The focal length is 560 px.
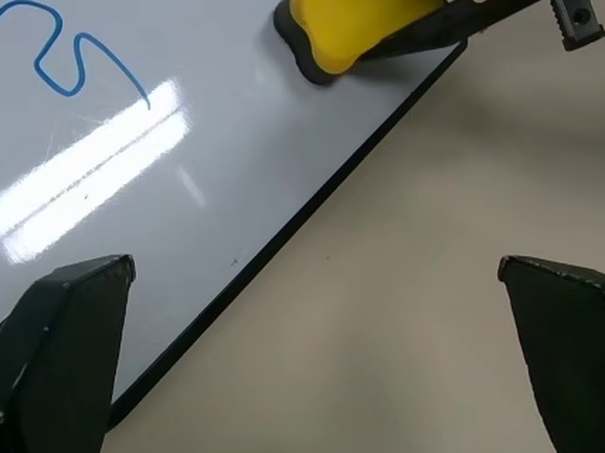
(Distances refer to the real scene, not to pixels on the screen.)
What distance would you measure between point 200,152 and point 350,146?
0.229 feet

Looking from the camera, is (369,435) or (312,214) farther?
(312,214)

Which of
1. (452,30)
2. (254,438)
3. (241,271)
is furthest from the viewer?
(452,30)

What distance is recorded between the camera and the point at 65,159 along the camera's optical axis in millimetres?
159

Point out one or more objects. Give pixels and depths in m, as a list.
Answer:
- drawing (58, 24): 0.169 m

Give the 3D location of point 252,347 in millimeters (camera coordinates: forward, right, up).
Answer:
(174, -15, -38)

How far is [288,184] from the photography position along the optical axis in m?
0.206

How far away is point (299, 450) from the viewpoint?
0.158 meters

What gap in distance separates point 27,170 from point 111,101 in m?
0.036

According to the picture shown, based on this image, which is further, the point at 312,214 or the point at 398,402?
the point at 312,214

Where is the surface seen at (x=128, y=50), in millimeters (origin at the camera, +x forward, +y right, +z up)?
(181, -57, 58)

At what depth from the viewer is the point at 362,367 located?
18.0cm

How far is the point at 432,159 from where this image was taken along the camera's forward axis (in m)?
0.248

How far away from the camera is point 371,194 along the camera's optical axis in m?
0.228

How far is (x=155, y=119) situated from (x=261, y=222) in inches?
1.96

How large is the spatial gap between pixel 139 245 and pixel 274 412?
0.207 feet

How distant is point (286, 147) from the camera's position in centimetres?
21.0

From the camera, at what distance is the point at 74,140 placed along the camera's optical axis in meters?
0.162
